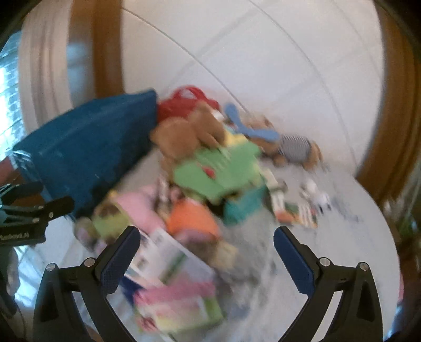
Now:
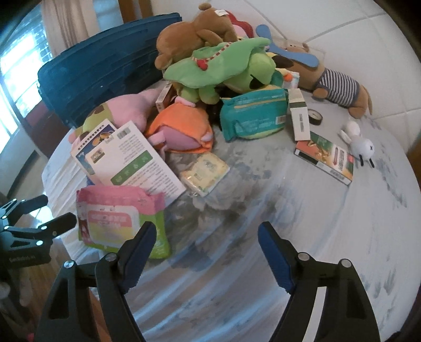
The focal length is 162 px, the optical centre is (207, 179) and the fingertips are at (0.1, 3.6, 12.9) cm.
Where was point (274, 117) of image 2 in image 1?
[257, 200]
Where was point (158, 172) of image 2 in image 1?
[192, 264]
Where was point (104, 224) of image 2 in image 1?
[174, 314]
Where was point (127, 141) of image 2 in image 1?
[164, 246]
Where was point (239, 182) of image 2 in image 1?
[247, 256]
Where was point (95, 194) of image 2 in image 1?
[161, 296]
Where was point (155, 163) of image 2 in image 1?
[189, 259]
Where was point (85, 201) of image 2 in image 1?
[150, 303]
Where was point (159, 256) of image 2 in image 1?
[218, 320]
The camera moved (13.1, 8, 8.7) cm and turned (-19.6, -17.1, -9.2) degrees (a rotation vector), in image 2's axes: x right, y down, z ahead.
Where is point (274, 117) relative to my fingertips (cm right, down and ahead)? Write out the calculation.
Same point in image 1: (257, 200)
Lens distortion: too large to triangulate
Depth ≈ 29.1 cm
Right of the camera ≈ 13.6 cm
Down from the camera ≈ -12.6 cm
From the fingertips = (right, down, depth) − fingertips = (13.6, -12.6, 29.1) − (0.1, 3.6, 12.9) = (13.5, -16.2, 16.2) cm
Between the fingers? no
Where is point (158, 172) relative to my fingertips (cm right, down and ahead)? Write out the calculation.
Same point in image 1: (192, 264)
Lens distortion: significant, but it mostly cancels in the depth
With the camera's turn undone = (192, 264) rotated by (19.6, 17.1, 9.2) degrees = (232, 203)
Parallax in x = 232 − 158 = 74 px
Pixels from centre = 232 − 207 = 25 px
Depth = (focal length × move right − pixels from centre × move ahead) ÷ parallax = (162 × 13.1 − 25 × 8.7) ÷ 74 = (2122.2 − 217.5) ÷ 74 = 1904.7 ÷ 74 = 25.7 cm
Right of the camera ≈ -8.1 cm
Down from the camera ≈ -1.2 cm
From the fingertips = (right, down, depth) − fingertips = (-8.1, -1.2, 25.7) − (0.1, 3.6, 12.9) = (-8.2, -4.8, 12.8) cm
Between the fingers? no
